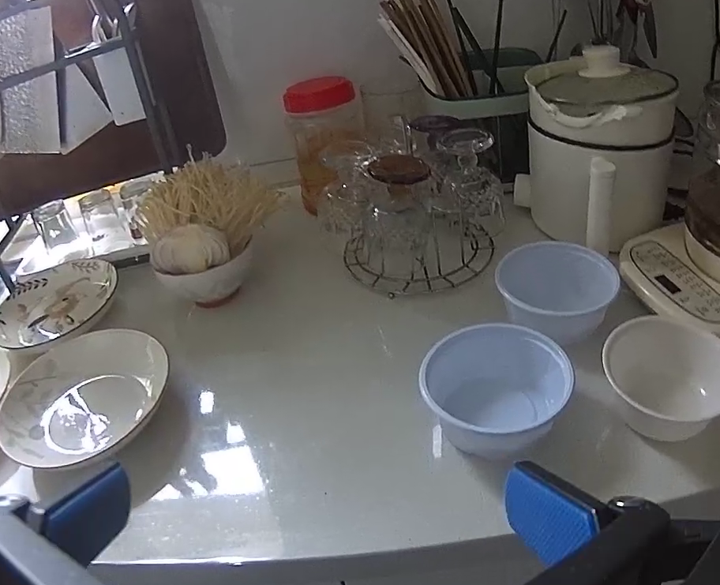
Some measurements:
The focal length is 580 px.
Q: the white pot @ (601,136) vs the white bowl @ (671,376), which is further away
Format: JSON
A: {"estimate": "white pot"}
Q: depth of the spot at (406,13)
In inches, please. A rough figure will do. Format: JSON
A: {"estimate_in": 25}
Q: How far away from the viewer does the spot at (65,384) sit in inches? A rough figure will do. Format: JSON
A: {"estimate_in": 21}
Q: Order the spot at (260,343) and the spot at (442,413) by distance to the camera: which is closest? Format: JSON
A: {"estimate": "spot at (442,413)"}
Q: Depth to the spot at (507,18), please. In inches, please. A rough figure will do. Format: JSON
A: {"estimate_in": 29}
